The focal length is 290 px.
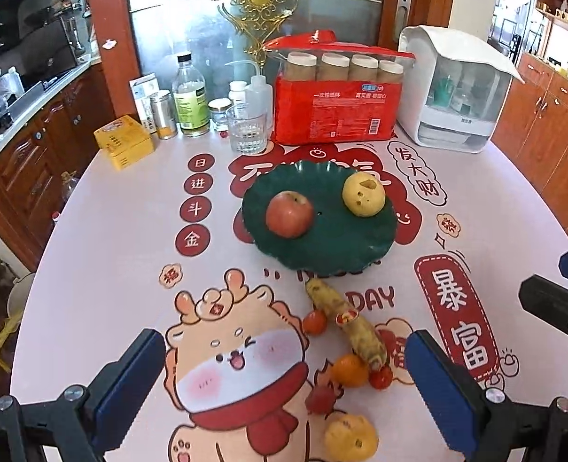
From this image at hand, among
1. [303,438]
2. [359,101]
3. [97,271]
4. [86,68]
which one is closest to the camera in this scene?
[303,438]

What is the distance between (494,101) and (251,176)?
61.9cm

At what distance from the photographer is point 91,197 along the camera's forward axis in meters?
0.495

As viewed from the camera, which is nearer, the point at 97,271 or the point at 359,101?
the point at 97,271

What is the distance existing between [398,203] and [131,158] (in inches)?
21.71

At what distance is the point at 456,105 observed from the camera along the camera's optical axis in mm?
538

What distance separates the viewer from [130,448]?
0.732 ft

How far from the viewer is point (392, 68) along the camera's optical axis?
508 millimetres

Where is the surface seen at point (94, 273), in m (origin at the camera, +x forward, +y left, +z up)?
(0.377, 0.296, -0.061)

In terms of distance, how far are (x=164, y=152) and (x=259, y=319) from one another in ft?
1.448

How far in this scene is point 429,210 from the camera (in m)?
0.483

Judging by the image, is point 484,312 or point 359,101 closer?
point 484,312

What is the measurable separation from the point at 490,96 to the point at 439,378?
0.731m

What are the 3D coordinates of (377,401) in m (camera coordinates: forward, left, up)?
(0.275, -0.108, -0.192)

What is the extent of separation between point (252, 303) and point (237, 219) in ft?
0.491

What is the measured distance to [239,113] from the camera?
60.7 centimetres

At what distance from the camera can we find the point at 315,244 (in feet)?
1.363

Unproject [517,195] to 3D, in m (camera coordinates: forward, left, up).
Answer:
(0.543, -0.578, 0.101)

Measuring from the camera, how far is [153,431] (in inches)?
9.53

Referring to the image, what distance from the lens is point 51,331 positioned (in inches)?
12.06

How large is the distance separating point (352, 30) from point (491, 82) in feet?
1.190

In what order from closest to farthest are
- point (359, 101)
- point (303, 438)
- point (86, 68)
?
point (303, 438) < point (359, 101) < point (86, 68)

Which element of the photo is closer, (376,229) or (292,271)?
(292,271)
